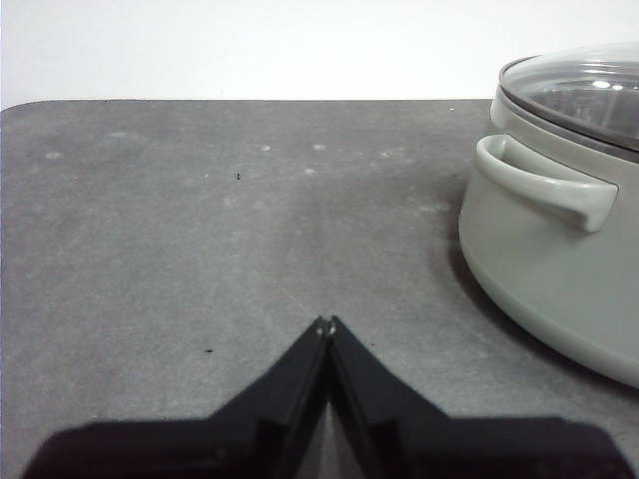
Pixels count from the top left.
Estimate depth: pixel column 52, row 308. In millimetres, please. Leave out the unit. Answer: 299
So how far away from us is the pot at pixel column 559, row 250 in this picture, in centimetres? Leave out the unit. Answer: 24
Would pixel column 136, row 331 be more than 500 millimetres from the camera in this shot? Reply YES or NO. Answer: NO.
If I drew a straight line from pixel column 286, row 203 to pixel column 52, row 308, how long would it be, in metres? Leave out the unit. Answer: 0.21
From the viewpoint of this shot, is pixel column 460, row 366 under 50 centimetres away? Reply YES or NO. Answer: YES.
